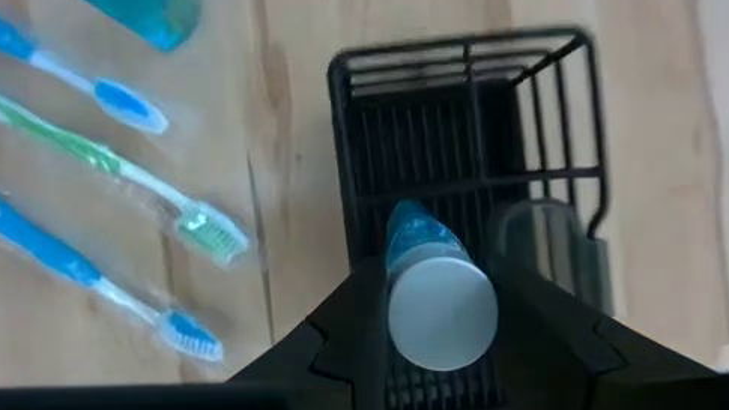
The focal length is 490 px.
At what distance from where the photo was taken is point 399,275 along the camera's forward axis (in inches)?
3.59

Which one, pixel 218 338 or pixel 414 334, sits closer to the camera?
pixel 414 334

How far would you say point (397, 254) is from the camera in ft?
0.350

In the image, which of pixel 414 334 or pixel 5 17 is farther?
pixel 5 17

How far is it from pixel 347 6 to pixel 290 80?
43 millimetres

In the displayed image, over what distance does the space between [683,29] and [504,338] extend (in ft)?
0.721

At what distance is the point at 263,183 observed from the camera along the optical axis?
231mm

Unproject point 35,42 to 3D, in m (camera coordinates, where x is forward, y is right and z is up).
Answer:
(0.226, -0.146, 0.072)

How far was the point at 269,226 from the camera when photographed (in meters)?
0.232

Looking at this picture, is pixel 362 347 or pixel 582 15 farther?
pixel 582 15

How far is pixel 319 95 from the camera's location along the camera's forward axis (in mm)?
229

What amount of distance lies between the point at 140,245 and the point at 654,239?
24.6 cm

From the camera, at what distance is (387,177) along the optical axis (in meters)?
0.227

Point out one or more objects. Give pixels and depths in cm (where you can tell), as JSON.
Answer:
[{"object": "white cap", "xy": [441, 310], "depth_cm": 9.1}, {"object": "black wire caddy", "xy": [463, 60]}]

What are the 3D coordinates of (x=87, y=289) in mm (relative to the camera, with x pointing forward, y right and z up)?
(232, -125, -38)

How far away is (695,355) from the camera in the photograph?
9.27 inches

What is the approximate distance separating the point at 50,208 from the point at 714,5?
33.0 cm

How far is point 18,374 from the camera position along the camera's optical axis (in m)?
0.234
